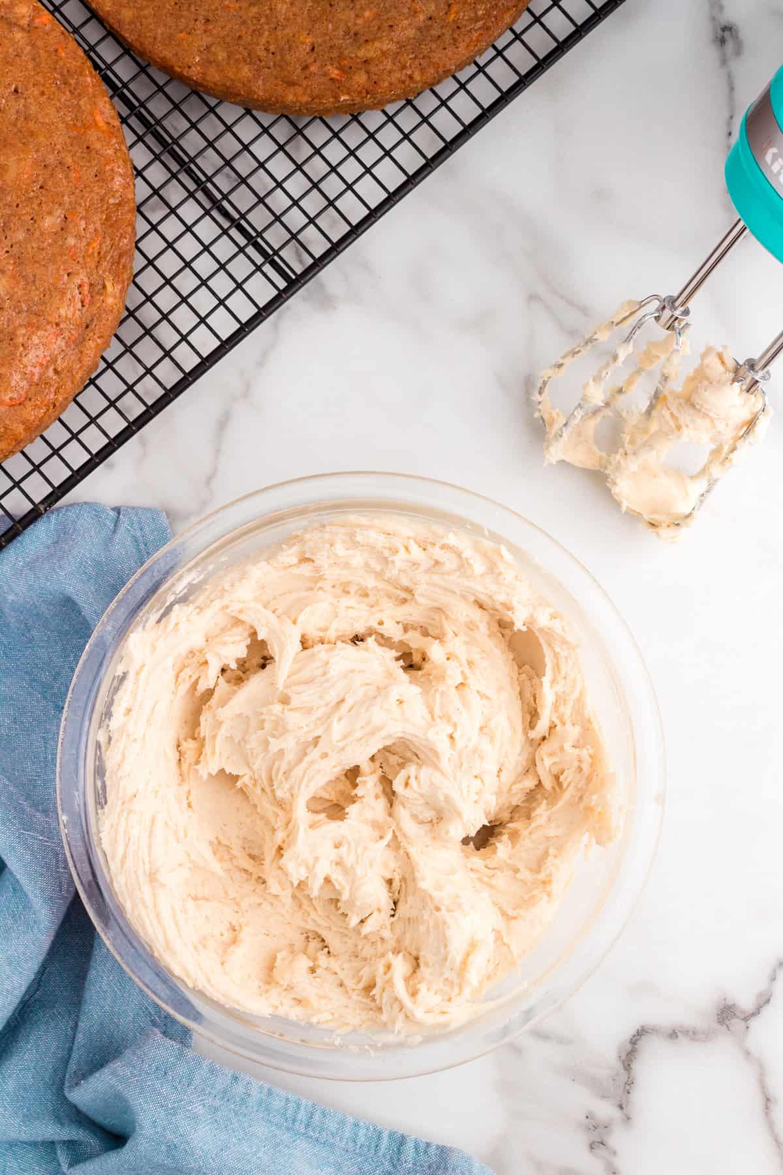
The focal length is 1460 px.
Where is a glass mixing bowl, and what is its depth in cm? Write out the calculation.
Location: (593, 877)
Edges: (119, 595), (612, 938)
Size in pixels = sqrt((612 - 119)^2 + (938 - 595)^2) = 601 px
Actual size: about 25.3 cm
Depth = focal length * actual size / size in pixels = 1460 * 25.3 / 601 = 61.5 cm
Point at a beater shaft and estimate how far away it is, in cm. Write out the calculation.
Location: (703, 274)
Edges: (662, 326), (743, 221)
Size in pixels = sqrt((743 - 662)^2 + (326 - 221)^2) = 133 px
Actual size: about 5.3 cm
Depth = focal length * actual size / size in pixels = 1460 * 5.3 / 133 = 58.2 cm
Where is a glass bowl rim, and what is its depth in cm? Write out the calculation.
Location: (423, 503)
Edges: (367, 470), (376, 1076)
Size in pixels = sqrt((376 - 367)^2 + (1076 - 470)^2) = 606 px
Actual size: about 25.4 cm
Depth = focal length * actual size / size in pixels = 1460 * 25.4 / 606 = 61.2 cm
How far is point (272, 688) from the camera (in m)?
0.607
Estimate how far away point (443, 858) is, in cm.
60.6
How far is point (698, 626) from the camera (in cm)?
65.4
